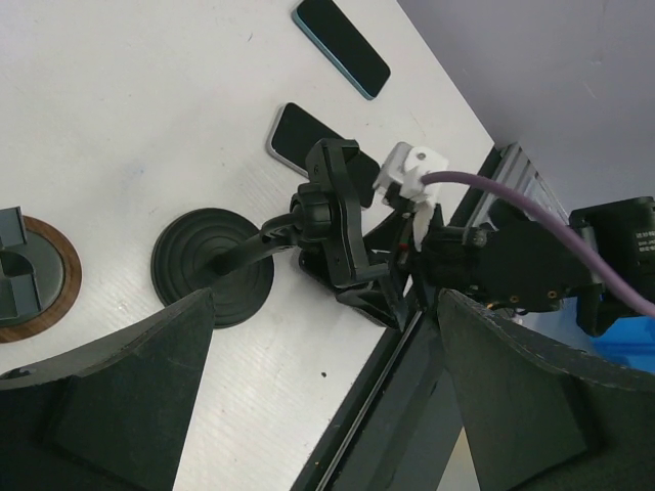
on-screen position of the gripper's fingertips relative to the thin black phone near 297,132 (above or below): Below.
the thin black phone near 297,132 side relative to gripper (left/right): Left.
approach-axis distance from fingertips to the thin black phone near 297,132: 0.305 m.
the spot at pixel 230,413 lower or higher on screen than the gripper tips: Lower.
